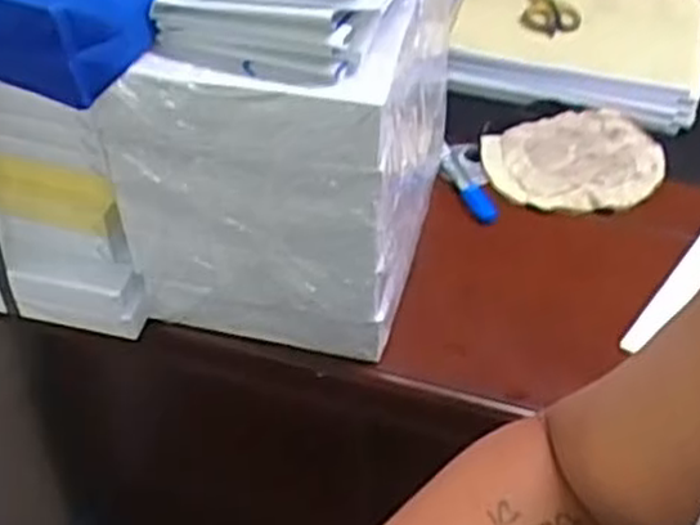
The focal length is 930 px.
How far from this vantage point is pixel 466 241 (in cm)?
90.1

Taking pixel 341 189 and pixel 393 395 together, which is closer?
pixel 341 189

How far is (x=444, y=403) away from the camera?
797mm

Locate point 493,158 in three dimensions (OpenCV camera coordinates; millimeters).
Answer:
(147, -106, 960)

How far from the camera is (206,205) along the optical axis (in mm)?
709

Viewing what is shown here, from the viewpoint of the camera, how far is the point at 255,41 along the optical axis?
0.62 meters

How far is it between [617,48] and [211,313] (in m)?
0.56

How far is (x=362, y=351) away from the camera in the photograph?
2.632 ft

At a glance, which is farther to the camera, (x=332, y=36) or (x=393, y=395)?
(x=393, y=395)

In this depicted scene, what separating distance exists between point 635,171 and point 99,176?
529 millimetres

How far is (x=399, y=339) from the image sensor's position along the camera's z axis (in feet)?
2.64

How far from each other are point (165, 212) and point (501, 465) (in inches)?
15.43

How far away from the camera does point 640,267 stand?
0.85 metres

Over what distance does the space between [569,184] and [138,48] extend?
480 millimetres

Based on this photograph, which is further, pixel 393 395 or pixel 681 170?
pixel 681 170

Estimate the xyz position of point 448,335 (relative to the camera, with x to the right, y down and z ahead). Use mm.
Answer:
(85, 63, 810)

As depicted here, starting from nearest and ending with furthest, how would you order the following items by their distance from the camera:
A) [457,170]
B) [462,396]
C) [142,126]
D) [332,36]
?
[332,36] < [142,126] < [462,396] < [457,170]

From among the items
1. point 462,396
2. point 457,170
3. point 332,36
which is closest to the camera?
point 332,36

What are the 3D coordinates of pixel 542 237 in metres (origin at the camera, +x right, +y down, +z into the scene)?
(0.185, -0.024, 0.905)

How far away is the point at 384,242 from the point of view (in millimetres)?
715

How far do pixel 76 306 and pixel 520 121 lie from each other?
496 mm

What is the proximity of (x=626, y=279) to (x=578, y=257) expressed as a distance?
5.1 cm

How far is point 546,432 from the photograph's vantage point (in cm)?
42.0
